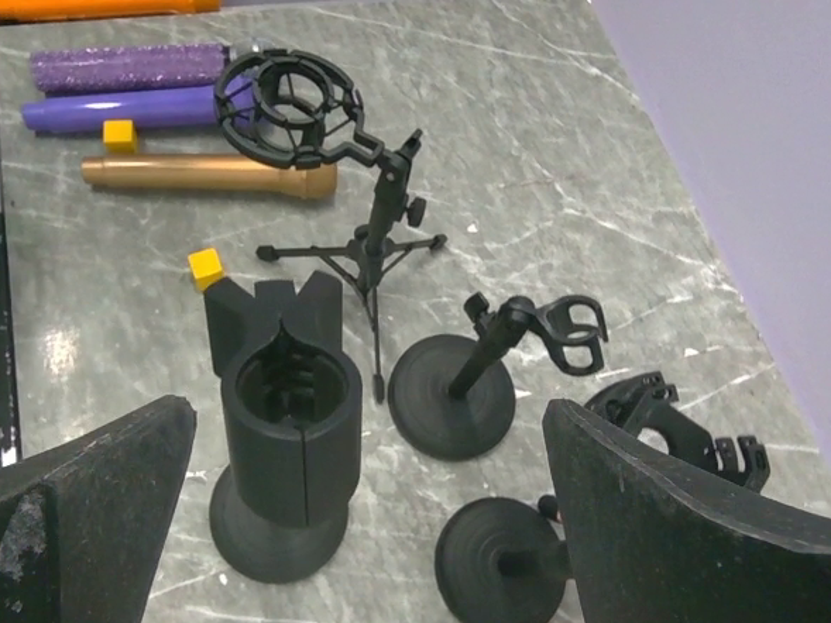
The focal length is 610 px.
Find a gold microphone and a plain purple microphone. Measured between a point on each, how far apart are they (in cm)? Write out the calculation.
Gold microphone: at (195, 172), depth ≈ 56.9 cm
Plain purple microphone: at (162, 109), depth ≈ 58.8 cm
Difference in the image plane ≈ 7.7 cm
Depth difference = 58.8 - 56.9 = 1.9 cm
Total distance = √(difference in the image plane² + depth difference²) = √(7.7² + 1.9²) = 7.9 cm
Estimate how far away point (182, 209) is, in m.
0.584
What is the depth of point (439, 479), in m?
0.527
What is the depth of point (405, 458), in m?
0.528
